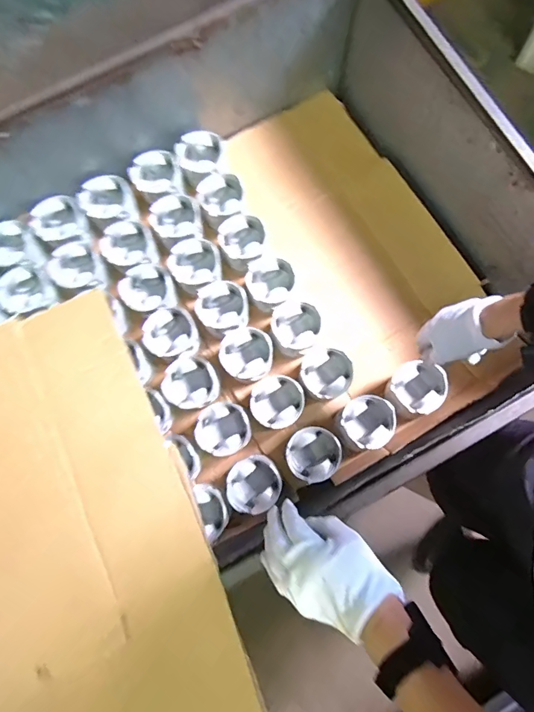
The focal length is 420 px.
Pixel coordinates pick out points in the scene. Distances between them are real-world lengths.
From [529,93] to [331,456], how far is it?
55.41 inches

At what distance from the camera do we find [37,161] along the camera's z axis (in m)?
0.766

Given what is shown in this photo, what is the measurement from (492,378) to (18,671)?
0.802 metres

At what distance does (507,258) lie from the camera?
28.98 inches

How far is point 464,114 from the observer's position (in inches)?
25.97

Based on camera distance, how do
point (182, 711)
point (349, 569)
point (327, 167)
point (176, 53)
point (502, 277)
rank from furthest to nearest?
1. point (327, 167)
2. point (502, 277)
3. point (176, 53)
4. point (182, 711)
5. point (349, 569)

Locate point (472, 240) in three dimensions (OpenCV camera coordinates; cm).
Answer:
(39.2, -22.0, 79.4)

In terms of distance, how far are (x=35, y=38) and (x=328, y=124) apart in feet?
3.732

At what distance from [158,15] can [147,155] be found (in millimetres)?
892

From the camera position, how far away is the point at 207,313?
820mm

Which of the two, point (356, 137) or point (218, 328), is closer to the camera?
point (218, 328)

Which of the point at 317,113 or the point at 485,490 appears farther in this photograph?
the point at 317,113

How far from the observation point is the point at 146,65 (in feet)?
2.217

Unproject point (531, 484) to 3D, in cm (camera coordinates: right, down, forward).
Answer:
(26.9, 13.1, 42.4)

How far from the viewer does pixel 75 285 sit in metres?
0.809

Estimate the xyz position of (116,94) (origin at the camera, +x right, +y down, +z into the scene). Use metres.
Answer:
(-0.254, -0.443, 0.705)

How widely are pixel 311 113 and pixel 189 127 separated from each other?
270 mm

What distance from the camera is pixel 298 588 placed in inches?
16.64

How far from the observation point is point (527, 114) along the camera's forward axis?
4.501 feet

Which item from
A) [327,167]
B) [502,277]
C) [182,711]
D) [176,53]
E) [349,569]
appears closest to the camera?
[349,569]

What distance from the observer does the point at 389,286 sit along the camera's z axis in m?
0.837

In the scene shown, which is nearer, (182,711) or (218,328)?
(182,711)

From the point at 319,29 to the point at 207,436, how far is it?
78.5 centimetres
